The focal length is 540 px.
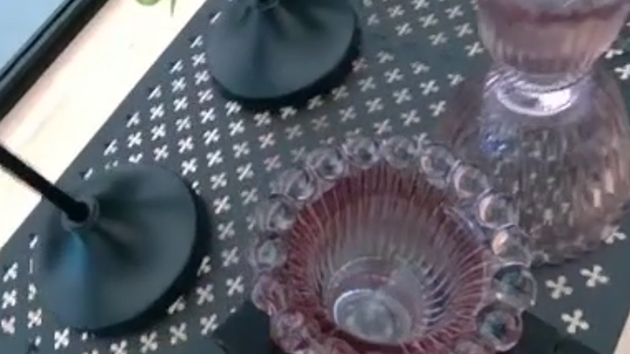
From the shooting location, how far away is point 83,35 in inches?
19.54

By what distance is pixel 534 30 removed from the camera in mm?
112

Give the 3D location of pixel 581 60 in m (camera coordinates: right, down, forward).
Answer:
(0.061, -0.026, 0.122)

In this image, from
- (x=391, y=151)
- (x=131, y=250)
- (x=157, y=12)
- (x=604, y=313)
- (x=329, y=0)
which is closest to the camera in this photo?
(x=391, y=151)

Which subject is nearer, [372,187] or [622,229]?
[372,187]

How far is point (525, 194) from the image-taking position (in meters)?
0.158

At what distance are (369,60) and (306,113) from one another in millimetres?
36

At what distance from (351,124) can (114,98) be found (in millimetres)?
298

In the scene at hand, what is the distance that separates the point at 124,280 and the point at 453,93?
5.50 inches

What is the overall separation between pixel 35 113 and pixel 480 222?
18.27 inches

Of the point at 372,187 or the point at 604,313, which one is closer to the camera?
the point at 372,187

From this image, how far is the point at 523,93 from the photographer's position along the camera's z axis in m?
0.138

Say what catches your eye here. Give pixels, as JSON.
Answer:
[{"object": "pinkish squat holder", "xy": [379, 291]}]

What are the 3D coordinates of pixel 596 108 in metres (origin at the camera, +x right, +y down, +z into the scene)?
(0.076, -0.019, 0.144)

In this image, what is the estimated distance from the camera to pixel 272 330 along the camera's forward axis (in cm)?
7.6

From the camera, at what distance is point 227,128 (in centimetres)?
22.6

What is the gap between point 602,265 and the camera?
0.163 metres

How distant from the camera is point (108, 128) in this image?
24.0 cm
